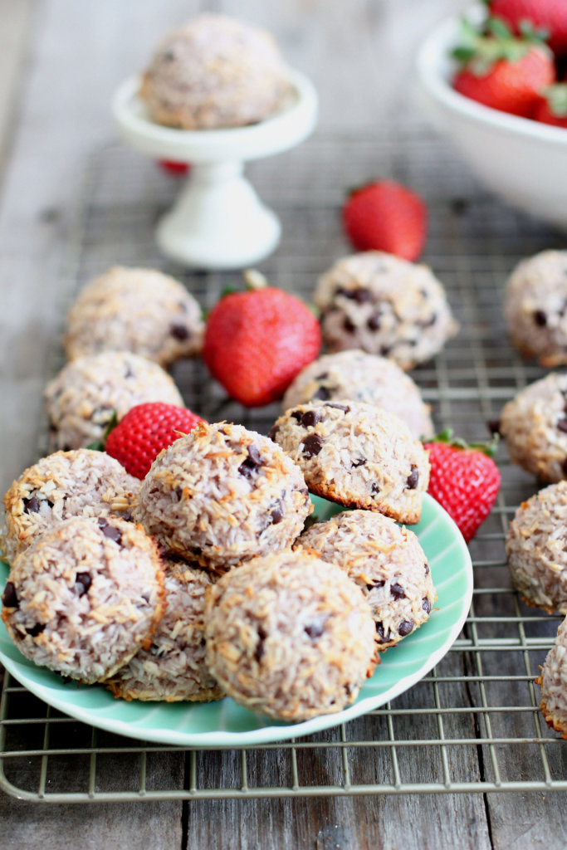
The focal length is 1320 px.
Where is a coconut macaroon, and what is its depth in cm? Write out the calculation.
Location: (223, 497)
Edge pixels: (139, 497), (307, 495)
Size in the image = sqrt((307 - 139)**2 + (497 - 495)**2) = 168 px
Real size ~ 4.2 cm
Depth = focal length * real size / size in the image = 1320 * 4.2 / 168 = 33.0 cm
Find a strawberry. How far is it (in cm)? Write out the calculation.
Location: (259, 343)
Edge pixels: (227, 392), (293, 295)
Size in the image = sqrt((293 - 227)**2 + (392 - 295)**2) = 117 px
Real size ~ 3.8 cm
Depth = focal length * real size / size in the image = 1320 * 3.8 / 117 = 42.9 cm
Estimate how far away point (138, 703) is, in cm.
33.0
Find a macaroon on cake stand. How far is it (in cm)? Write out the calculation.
Location: (217, 178)
Edge pixels: (204, 268), (290, 70)
Size in the image = sqrt((290 - 204)**2 + (268 - 70)**2) = 216 px
Real size ~ 8.4 cm
Depth = focal length * real size / size in the image = 1320 * 8.4 / 216 = 51.3 cm
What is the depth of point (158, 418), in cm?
37.6
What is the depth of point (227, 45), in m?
0.47
